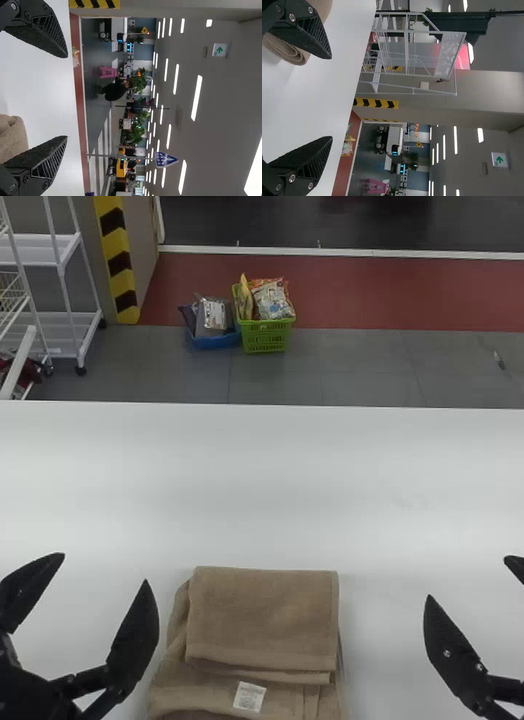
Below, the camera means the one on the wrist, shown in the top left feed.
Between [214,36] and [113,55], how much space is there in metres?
4.24

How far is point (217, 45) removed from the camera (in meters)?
2.88

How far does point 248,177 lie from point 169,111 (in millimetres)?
5455

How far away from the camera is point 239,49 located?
8.562 feet

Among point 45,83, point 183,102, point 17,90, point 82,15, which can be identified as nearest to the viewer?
point 17,90

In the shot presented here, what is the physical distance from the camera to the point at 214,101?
341.8 centimetres

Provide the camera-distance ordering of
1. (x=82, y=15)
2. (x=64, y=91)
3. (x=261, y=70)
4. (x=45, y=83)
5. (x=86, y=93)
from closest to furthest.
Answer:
(x=45, y=83), (x=64, y=91), (x=261, y=70), (x=82, y=15), (x=86, y=93)

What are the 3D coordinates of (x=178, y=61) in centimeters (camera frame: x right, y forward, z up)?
(194.3, 656.1, 143.5)

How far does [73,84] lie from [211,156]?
12.213 feet

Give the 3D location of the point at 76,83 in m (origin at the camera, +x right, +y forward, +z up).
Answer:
(-0.959, 2.857, 0.238)

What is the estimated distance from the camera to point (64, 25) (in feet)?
1.66

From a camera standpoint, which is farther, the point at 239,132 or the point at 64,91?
the point at 239,132

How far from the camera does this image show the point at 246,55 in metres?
2.44

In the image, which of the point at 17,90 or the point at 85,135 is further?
the point at 85,135

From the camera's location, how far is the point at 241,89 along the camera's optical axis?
2534mm

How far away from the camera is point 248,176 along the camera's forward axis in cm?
232.8

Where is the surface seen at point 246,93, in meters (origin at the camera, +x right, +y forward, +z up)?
(1.758, 2.423, 0.054)

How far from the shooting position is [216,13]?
2.14 meters

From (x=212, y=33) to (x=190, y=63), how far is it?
4.836 feet

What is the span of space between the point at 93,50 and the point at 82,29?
812 millimetres

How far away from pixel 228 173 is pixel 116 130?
6180mm

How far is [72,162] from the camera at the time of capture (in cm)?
62.8
